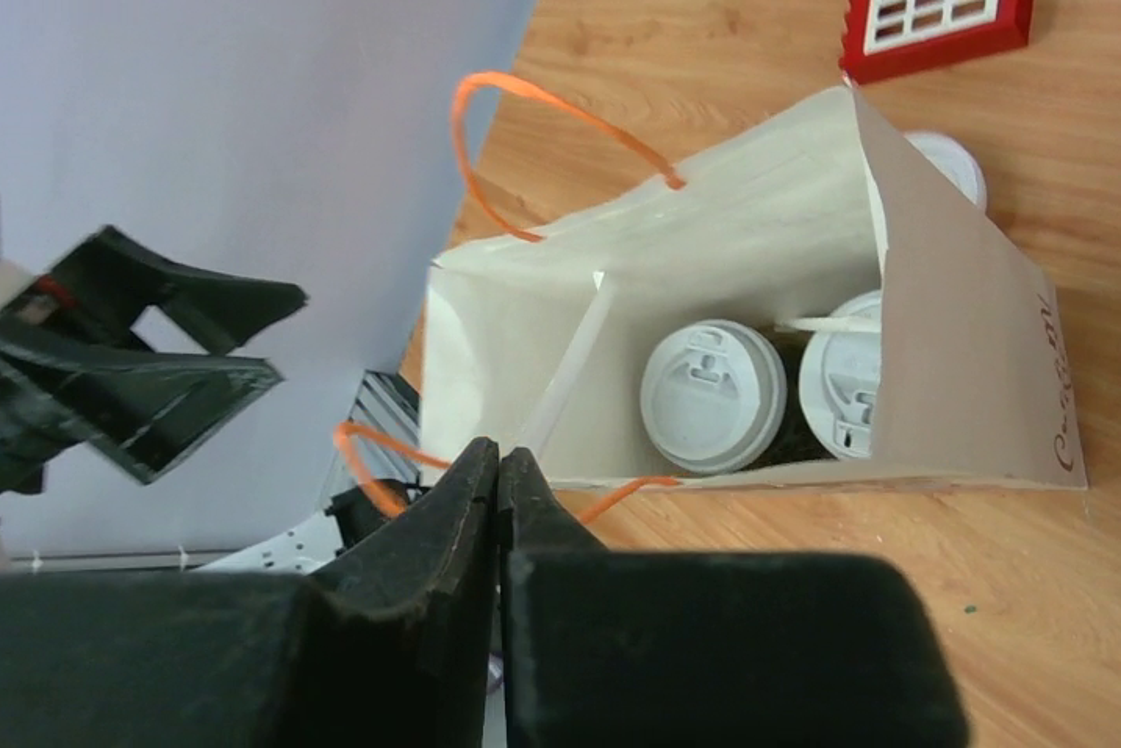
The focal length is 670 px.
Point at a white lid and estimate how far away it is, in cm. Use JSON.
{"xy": [715, 374], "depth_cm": 37.6}
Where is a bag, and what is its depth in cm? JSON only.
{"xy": [812, 212], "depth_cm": 27.0}
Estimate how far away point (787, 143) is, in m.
0.214
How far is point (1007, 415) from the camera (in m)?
0.255
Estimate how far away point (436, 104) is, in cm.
80.9
